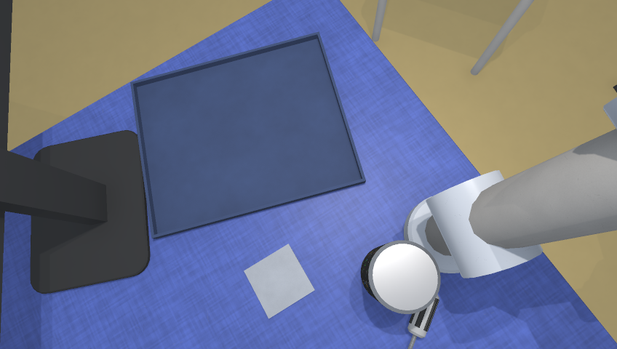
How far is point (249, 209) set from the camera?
1.586ft

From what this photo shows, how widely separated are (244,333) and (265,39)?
444 mm

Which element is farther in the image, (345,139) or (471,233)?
(345,139)

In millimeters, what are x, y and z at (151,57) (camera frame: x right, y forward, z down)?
(-614, 1358, -460)

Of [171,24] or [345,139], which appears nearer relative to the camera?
[345,139]

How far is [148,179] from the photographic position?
51.3 cm

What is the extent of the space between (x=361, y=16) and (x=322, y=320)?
121.2 centimetres

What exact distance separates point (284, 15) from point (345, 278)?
42.9 centimetres

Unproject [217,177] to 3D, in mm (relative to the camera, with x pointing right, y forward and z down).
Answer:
(-133, 509, 5)

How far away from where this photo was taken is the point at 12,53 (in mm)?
1406

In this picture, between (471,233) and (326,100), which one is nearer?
(471,233)

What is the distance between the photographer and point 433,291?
0.351m

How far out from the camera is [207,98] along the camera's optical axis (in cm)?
54.3

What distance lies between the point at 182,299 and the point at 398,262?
11.76 inches

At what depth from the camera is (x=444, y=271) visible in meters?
0.428

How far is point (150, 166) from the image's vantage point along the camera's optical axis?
521mm

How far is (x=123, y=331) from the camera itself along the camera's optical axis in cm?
46.7
